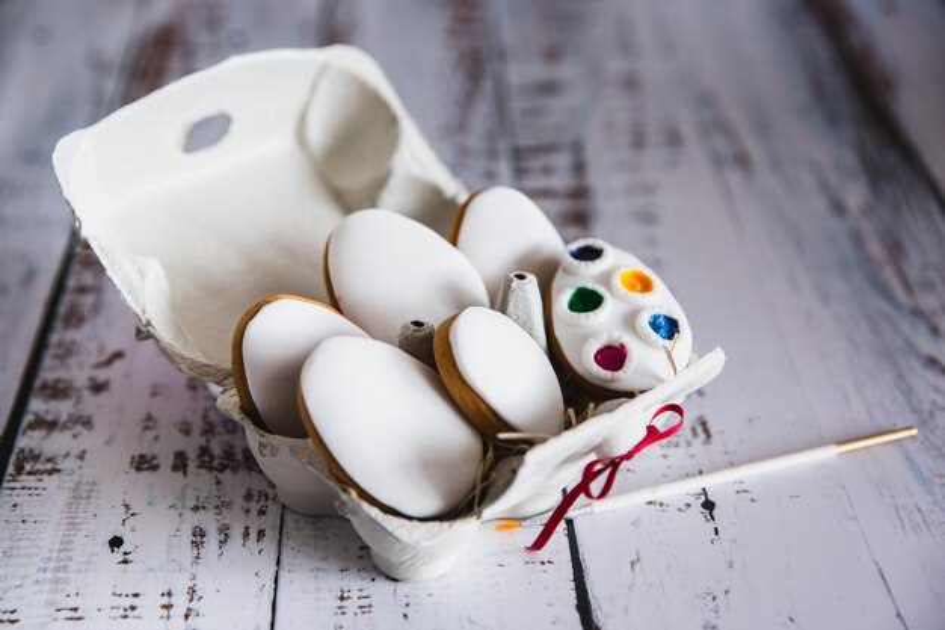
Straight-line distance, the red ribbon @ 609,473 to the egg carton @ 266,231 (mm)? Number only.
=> 167
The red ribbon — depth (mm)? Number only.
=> 522
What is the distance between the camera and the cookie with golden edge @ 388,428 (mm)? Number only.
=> 476
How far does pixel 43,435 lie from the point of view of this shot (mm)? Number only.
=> 573
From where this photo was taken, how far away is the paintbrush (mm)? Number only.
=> 555
